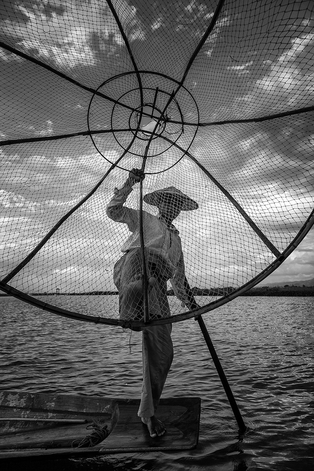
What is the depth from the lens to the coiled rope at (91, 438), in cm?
285.5
